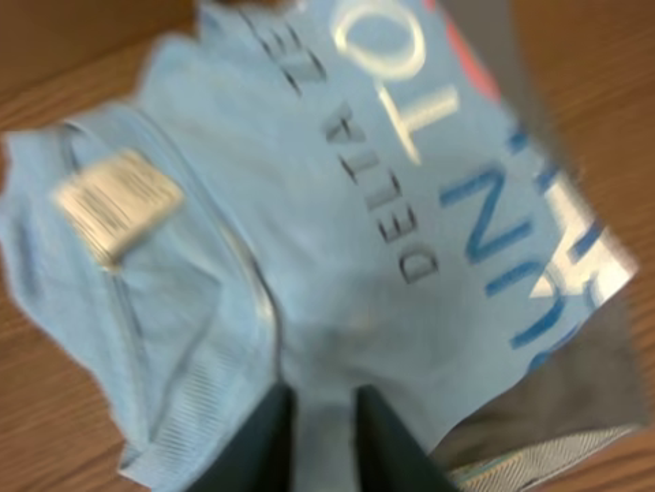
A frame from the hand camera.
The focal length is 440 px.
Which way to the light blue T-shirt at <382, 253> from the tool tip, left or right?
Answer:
Right
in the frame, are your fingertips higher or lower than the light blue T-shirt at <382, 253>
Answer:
Lower
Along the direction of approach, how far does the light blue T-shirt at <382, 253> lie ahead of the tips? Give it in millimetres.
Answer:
Approximately 83 mm
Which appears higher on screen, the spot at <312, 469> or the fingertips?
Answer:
The fingertips
